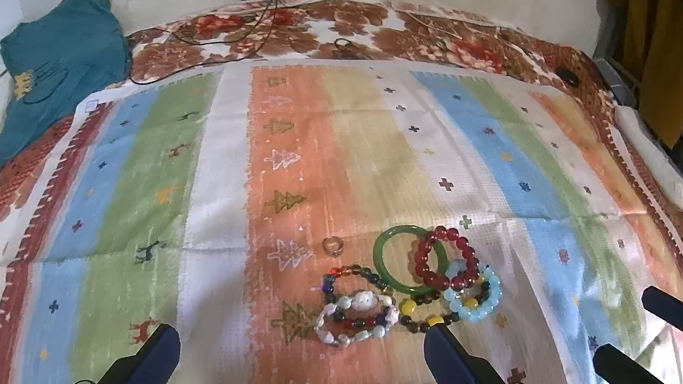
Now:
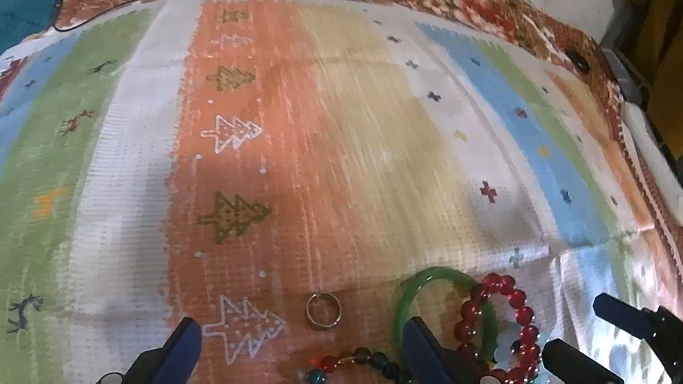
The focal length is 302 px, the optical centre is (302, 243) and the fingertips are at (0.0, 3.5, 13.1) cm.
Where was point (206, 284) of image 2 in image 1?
[270, 233]
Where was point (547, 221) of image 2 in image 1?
[498, 201]
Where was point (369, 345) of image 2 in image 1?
[360, 264]
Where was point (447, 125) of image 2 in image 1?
[419, 146]
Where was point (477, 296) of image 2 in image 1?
[429, 238]
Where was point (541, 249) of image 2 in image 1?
[488, 217]
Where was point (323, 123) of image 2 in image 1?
[337, 152]
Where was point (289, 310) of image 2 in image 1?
[315, 245]
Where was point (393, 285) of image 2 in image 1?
[376, 234]
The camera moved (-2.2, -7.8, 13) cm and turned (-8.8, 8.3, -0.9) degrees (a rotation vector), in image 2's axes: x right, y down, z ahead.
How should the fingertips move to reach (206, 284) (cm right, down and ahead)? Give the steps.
Same point in image 1: (270, 233)
Lens distortion: small
With the camera's turn undone = (270, 233) rotated by (8.8, -8.3, 0.9) degrees = (224, 184)
Shift in y = 184 - 284 = -100 px
Pixels from centre = 184 - 243 = -59 px
Depth = (focal length · move down - pixels from centre · move ahead) / shift = (302 · (-7.8) - (-59) · 13) / (-100) = (-2355.6 - (-767)) / (-100) = -1588.6 / (-100) = 15.9 cm
Right of the camera ≈ -5.3 cm
Down from the camera ≈ 2.3 cm
Offset = (right, down, depth) - fingertips = (-5.3, 2.3, 15.9) - (0.0, 3.5, 13.1) = (-5.3, -1.2, 2.8) cm
Would the fingertips close on that exact spot? no
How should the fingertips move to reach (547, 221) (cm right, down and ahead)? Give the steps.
Same point in image 1: (498, 201)
Lens distortion: too large to triangulate
Depth by eye ≈ 20.4 cm
Right of the camera ≈ 22.0 cm
Down from the camera ≈ -2.0 cm
Offset = (right, down, depth) - fingertips = (22.0, -2.0, 20.4) - (0.0, 3.5, 13.1) = (22.0, -5.5, 7.3) cm
Would the fingertips close on that exact spot? no
